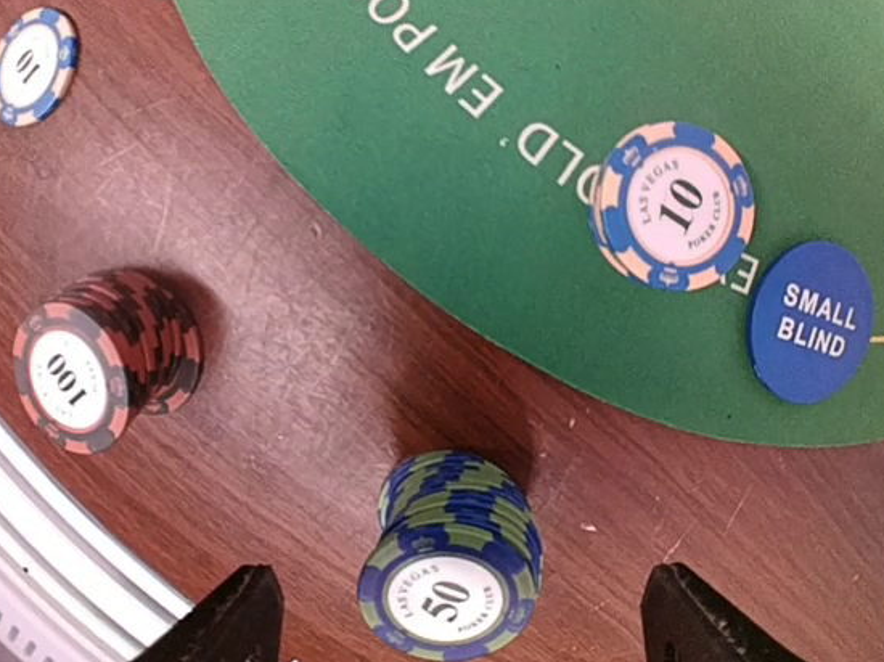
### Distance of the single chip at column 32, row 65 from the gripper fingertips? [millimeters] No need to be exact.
roughly 193 millimetres

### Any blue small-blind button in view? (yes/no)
yes

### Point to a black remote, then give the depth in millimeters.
not in view

